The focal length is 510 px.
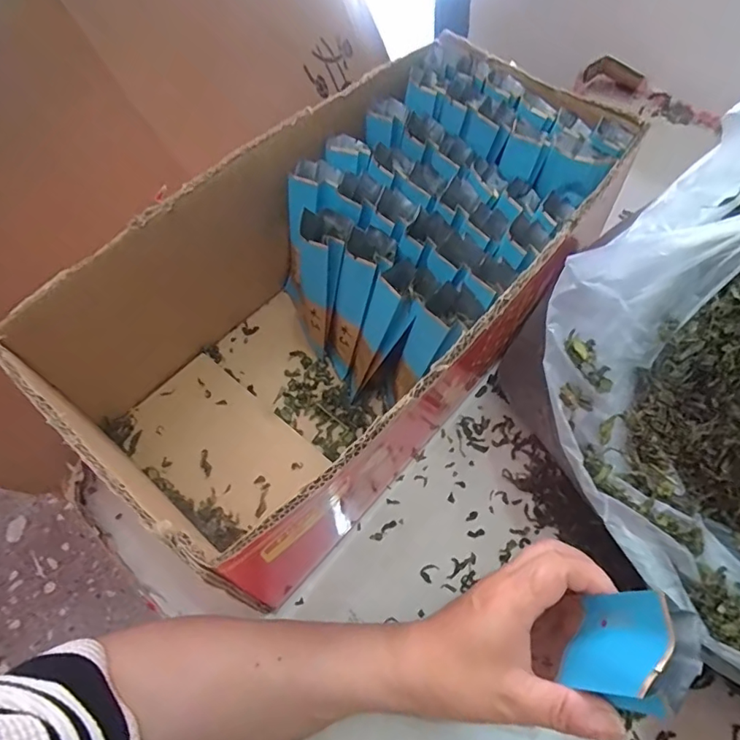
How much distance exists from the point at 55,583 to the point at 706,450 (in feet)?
3.773

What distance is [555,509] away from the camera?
380 mm

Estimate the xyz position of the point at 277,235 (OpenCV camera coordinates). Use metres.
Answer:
(-0.090, -0.130, 0.515)

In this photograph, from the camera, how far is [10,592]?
3.351 feet

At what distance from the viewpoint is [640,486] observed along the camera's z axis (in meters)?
0.291

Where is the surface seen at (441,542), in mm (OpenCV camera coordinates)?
(53, 130, 374)

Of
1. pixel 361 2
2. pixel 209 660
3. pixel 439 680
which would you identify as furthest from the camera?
pixel 361 2

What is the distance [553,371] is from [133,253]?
1.020 feet

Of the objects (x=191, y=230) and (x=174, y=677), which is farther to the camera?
(x=191, y=230)

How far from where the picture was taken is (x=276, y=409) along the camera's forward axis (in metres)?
0.440

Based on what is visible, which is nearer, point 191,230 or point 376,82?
point 191,230

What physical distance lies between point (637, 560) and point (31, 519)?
46.85 inches

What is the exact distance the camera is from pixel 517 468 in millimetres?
403

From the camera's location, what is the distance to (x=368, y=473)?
0.406 meters

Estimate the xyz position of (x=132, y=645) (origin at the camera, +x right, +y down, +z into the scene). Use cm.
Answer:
(-13.7, 16.0, 29.2)

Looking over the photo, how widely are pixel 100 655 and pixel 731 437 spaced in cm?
38.6

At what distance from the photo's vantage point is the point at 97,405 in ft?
1.604

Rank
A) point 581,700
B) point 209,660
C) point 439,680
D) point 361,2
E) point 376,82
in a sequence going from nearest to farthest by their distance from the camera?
point 581,700 → point 439,680 → point 209,660 → point 376,82 → point 361,2

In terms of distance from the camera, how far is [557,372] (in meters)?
0.315

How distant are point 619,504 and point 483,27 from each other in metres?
0.825

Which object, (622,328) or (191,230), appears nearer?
(622,328)

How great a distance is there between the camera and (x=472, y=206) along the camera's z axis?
40.7cm

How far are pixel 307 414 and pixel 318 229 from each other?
0.151m
